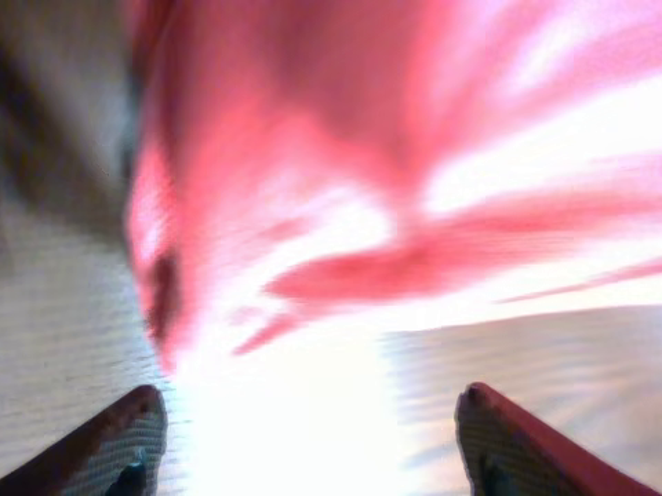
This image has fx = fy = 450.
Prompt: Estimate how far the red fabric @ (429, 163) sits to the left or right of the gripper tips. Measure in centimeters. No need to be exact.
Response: right by 3

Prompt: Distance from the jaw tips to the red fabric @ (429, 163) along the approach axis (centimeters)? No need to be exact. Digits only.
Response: 4

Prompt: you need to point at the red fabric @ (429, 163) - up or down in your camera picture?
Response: up

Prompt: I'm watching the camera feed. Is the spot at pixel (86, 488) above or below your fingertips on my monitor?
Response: below

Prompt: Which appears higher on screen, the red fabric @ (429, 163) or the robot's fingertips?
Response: the red fabric @ (429, 163)

